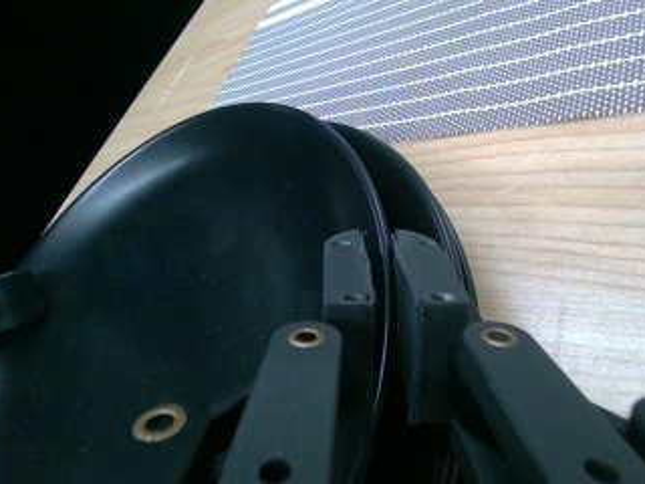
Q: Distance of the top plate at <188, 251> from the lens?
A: Around 20.2 centimeters.
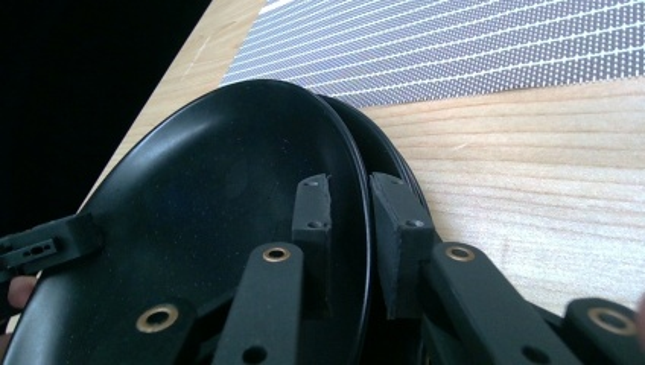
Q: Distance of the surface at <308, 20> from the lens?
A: Around 29.1 centimeters.
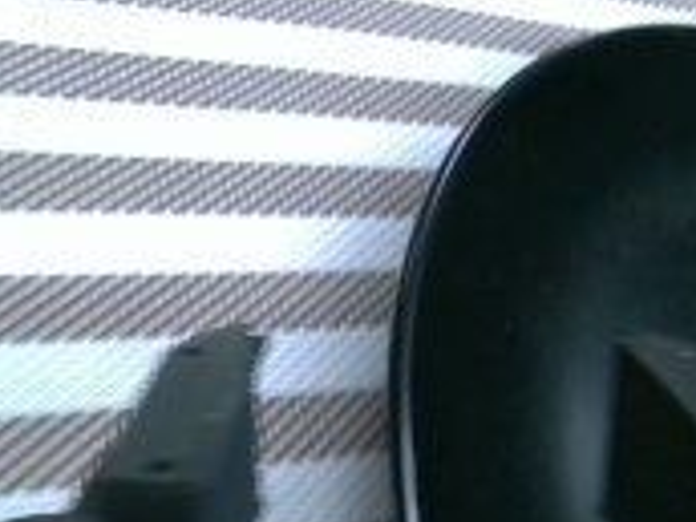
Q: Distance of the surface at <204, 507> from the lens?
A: Around 7.2 centimeters.
